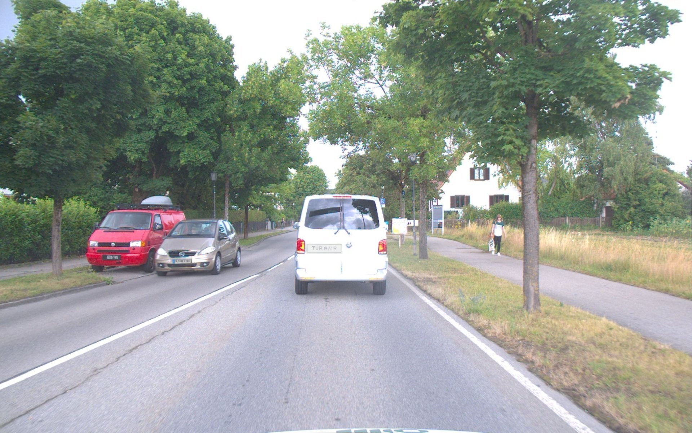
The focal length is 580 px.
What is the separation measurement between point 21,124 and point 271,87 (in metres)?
21.4

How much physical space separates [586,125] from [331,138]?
12.0 meters

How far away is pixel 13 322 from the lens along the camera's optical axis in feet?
31.2

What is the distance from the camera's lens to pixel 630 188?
51.0m

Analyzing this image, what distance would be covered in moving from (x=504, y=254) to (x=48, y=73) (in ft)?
64.1

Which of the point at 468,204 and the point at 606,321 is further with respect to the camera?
the point at 468,204

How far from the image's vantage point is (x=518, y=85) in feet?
26.3

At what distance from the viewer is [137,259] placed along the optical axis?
1733 centimetres

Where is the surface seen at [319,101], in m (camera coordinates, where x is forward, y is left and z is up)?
(19.38, 1.07, 3.53)

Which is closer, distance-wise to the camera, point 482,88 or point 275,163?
point 482,88

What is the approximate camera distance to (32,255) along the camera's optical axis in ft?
67.8

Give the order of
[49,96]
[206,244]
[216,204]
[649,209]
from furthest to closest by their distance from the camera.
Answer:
[649,209] > [216,204] > [206,244] > [49,96]

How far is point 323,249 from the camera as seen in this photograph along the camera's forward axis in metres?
10.9

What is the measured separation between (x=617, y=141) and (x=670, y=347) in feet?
158

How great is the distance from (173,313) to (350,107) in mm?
10826

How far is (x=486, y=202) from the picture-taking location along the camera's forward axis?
59.7 m

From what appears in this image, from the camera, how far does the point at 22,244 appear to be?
19592 millimetres

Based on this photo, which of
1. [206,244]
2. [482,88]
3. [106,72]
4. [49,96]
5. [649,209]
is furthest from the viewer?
[649,209]

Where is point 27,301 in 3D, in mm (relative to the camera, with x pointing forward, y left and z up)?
(11704, 6508, -1687)

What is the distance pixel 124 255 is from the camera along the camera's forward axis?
17.3m

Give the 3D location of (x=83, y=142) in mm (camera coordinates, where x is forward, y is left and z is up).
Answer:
(13673, 6299, 1572)

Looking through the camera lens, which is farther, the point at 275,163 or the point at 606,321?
the point at 275,163

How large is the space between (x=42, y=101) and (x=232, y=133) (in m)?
20.6
